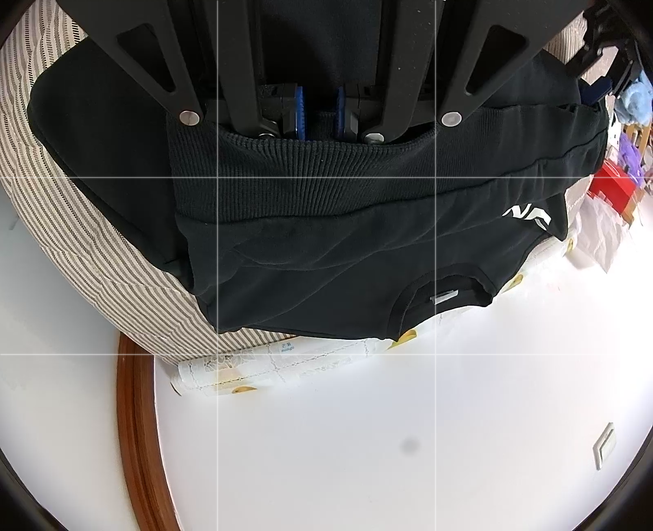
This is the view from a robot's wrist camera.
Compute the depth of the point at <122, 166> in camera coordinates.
11 cm
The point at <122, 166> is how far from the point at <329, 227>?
13 cm
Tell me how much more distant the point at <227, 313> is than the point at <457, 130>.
8 cm
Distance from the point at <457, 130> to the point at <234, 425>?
45 cm
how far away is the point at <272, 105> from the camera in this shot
7 cm
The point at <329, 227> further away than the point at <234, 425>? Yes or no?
no
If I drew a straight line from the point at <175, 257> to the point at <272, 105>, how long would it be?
13 cm
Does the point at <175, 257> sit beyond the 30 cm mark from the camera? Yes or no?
no
